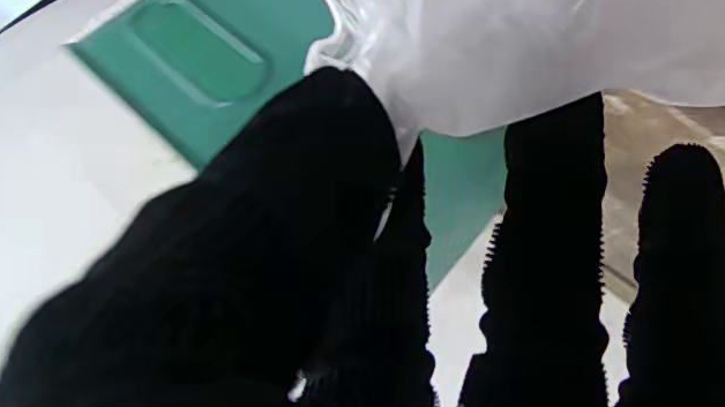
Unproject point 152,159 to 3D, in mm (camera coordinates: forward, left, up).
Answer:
(885, 261, 60)

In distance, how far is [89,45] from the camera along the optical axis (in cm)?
31.5

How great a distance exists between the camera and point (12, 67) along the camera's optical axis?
1078 mm

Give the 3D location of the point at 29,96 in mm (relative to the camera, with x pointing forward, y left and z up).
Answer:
(1031, 474, 161)

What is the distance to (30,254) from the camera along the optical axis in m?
0.877

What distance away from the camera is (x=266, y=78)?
278 millimetres

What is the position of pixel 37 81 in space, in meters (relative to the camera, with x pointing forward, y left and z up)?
(1.040, 0.469, 0.185)

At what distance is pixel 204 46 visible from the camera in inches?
11.60

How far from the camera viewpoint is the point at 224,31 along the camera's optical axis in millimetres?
296

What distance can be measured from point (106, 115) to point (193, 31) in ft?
2.315

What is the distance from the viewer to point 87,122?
37.85 inches

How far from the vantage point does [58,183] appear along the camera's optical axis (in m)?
0.922

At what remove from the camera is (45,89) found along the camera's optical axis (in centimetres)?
102.5
